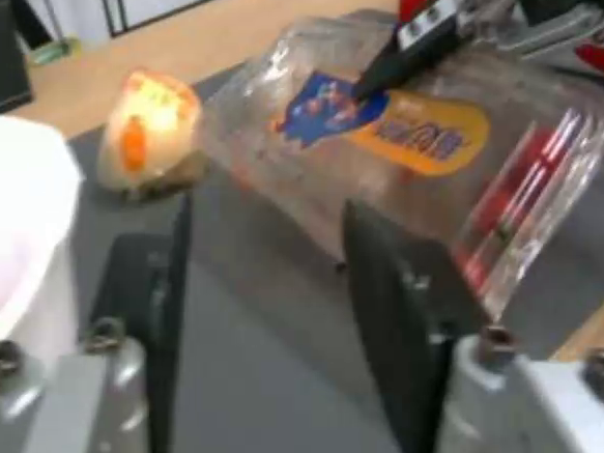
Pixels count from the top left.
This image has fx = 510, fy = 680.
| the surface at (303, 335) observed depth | 258 mm |
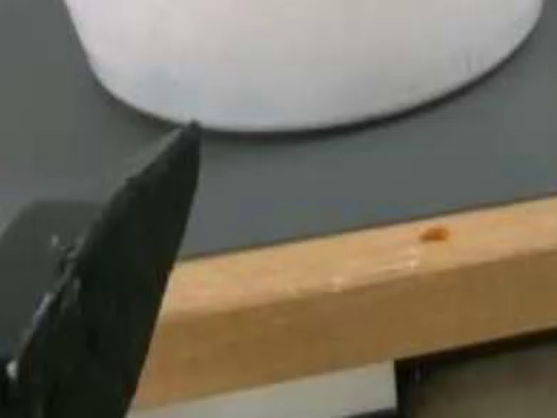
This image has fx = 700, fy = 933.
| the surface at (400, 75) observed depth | 215 mm |
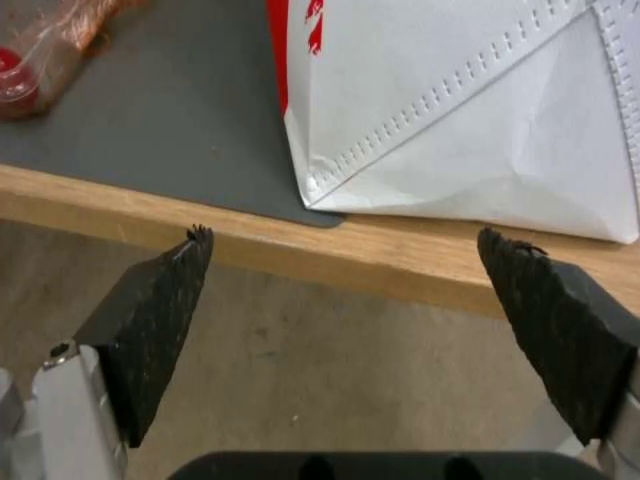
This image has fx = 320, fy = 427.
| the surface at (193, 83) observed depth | 250 mm |
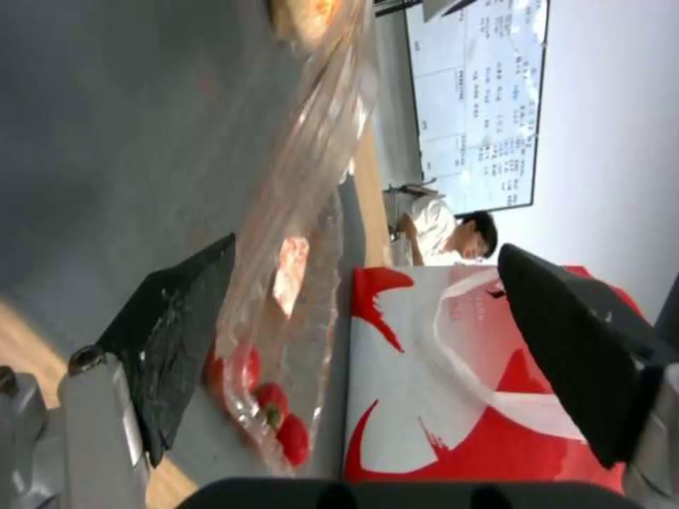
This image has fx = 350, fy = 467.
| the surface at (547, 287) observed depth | 100 mm |
